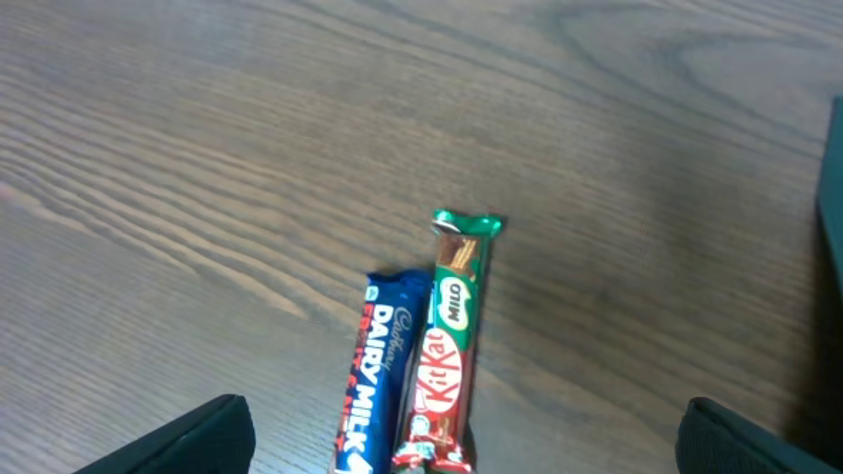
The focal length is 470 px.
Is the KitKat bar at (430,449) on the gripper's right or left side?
left

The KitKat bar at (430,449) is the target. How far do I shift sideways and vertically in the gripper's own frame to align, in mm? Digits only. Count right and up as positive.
(-14, -112)

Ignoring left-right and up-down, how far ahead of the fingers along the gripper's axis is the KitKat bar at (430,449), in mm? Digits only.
92

